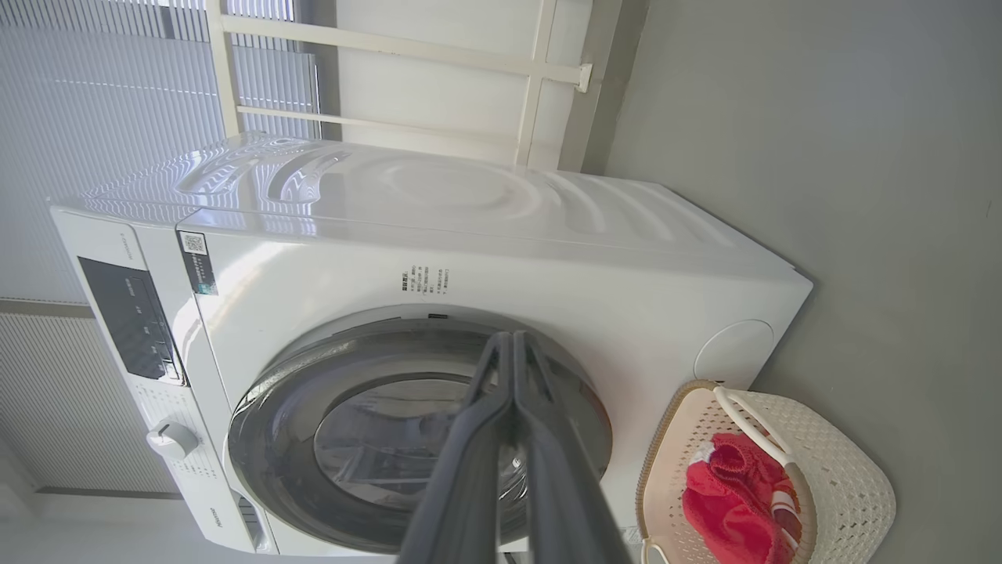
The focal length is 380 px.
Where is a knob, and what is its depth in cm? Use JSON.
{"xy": [172, 441], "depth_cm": 45.6}
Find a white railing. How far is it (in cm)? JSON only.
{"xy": [530, 67], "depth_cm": 94.0}
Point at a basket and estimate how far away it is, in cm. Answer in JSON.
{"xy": [840, 482], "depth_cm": 33.0}
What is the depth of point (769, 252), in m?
0.49
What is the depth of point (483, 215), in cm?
47.0
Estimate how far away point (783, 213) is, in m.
0.48
